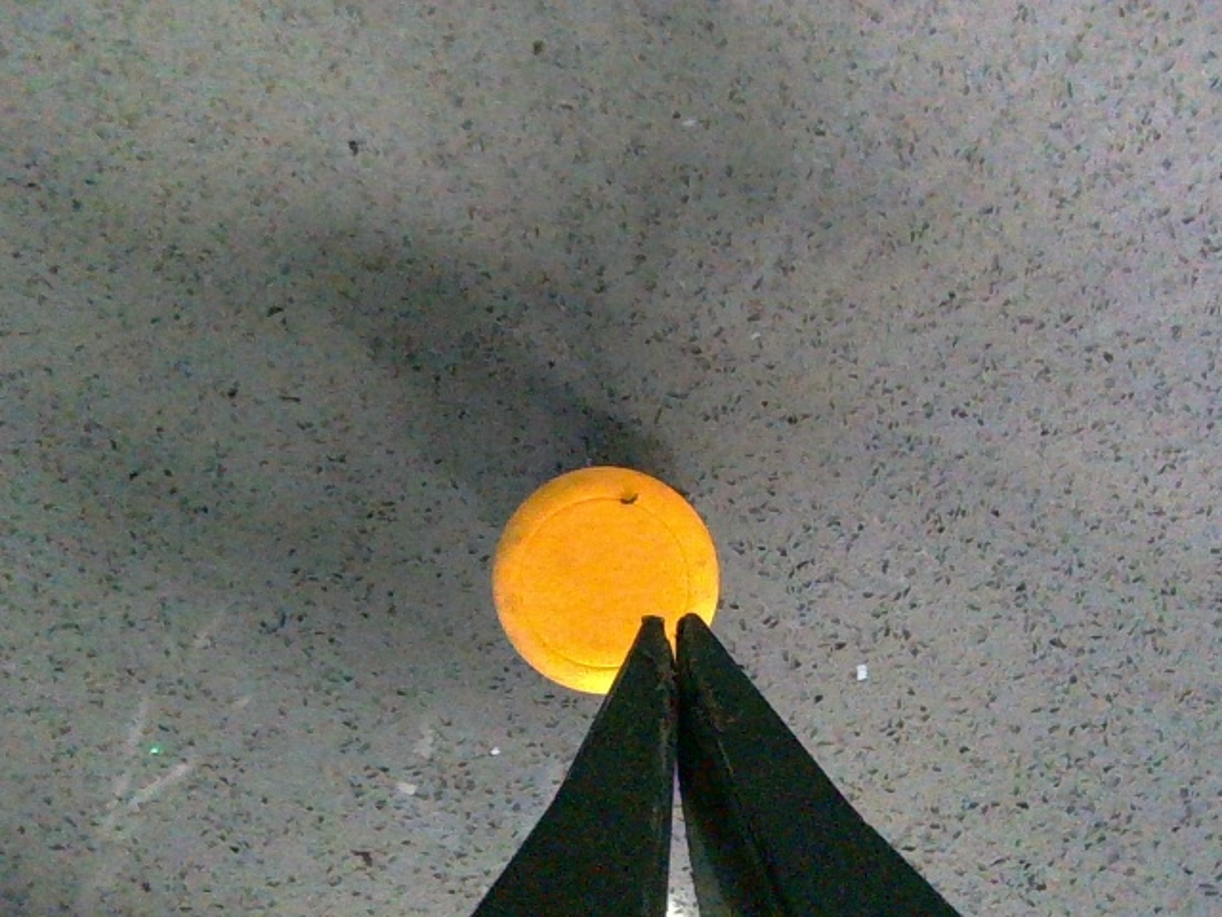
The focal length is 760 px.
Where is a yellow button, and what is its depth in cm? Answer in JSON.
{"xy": [604, 549], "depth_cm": 12.5}
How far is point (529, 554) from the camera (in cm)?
12.5
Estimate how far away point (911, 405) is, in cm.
19.7
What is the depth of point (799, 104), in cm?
19.9
